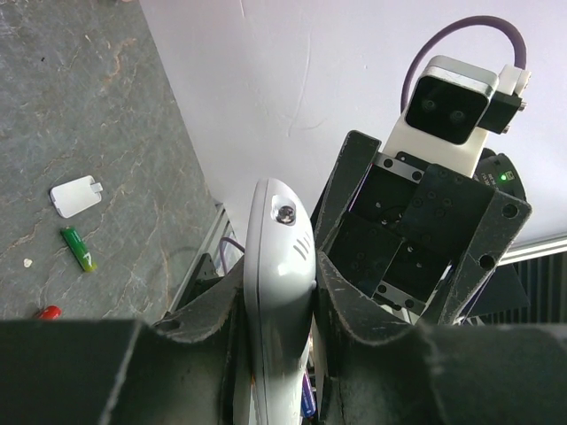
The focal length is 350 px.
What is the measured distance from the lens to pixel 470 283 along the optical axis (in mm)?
178

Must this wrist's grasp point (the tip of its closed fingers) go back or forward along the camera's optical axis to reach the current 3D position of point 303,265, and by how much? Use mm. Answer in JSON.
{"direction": "back", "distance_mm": 55}

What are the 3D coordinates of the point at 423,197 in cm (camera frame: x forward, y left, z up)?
(21.4, -8.3, 1.0)

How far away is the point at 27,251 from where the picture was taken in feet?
0.83

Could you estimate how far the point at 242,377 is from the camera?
0.09m

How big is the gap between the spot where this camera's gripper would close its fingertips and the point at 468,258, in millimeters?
105

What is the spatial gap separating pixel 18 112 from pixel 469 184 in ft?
1.11

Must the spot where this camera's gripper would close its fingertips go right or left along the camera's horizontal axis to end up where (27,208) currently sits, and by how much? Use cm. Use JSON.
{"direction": "left", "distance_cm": 19.6}

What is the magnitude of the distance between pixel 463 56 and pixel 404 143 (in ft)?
1.84

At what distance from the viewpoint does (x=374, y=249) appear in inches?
8.72

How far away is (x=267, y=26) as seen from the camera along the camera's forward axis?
25.05 inches

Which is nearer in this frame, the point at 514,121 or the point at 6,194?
the point at 6,194

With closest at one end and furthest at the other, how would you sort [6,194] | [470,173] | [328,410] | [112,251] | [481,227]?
1. [328,410]
2. [481,227]
3. [470,173]
4. [6,194]
5. [112,251]

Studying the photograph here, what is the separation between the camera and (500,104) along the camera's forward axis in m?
0.19

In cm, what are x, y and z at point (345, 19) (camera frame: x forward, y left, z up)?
(63.6, -10.5, 35.8)

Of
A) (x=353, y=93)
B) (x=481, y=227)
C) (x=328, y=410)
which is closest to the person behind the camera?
(x=328, y=410)

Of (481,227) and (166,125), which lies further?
(166,125)

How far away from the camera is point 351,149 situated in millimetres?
216

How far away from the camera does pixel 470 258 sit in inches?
7.29

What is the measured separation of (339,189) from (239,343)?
0.14 metres

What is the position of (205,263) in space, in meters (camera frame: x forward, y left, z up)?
(0.568, 0.137, -0.082)

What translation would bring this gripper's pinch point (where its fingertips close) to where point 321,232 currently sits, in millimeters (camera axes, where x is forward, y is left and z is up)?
(42, -20, 9)

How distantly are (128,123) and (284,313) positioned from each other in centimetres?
43.7

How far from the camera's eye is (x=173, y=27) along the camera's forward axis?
0.63 metres

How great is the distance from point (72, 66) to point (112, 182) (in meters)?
0.13

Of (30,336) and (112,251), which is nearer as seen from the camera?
(30,336)

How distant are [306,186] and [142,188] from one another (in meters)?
0.40
